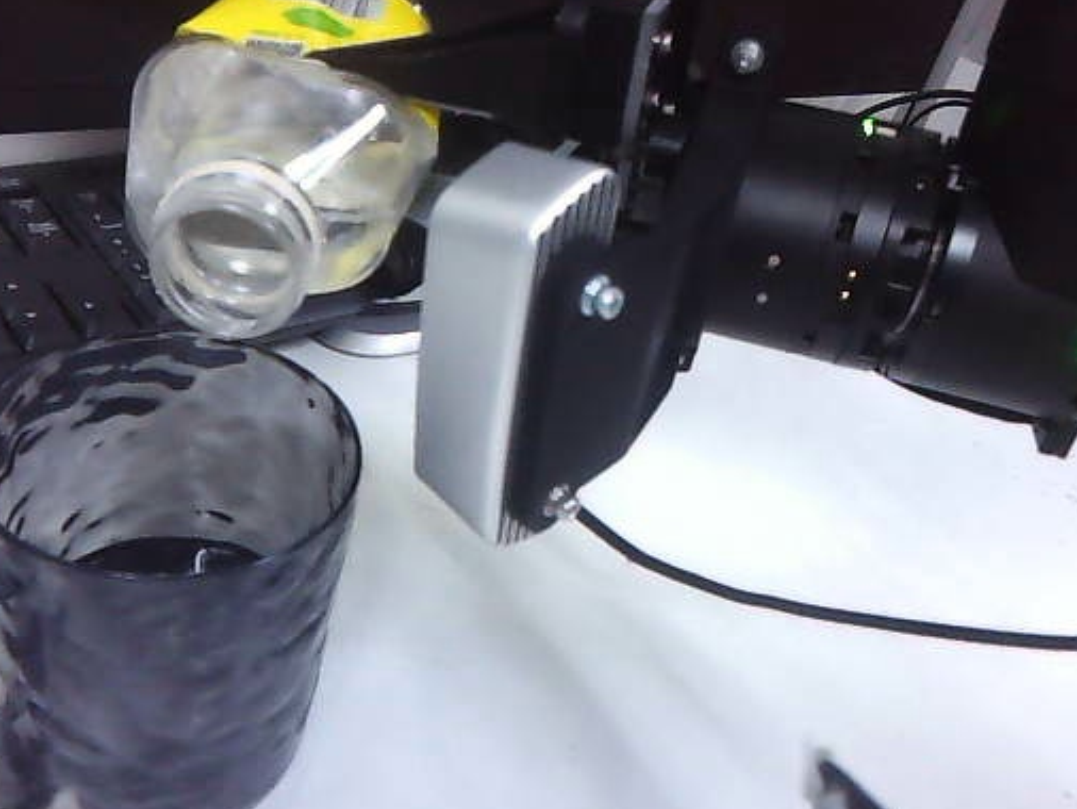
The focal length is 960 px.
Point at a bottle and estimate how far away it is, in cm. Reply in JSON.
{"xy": [279, 169], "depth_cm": 19.5}
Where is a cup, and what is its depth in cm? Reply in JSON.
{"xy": [145, 531], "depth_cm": 25.3}
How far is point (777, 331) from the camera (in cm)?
22.4
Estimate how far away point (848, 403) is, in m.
0.462
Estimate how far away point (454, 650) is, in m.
0.293
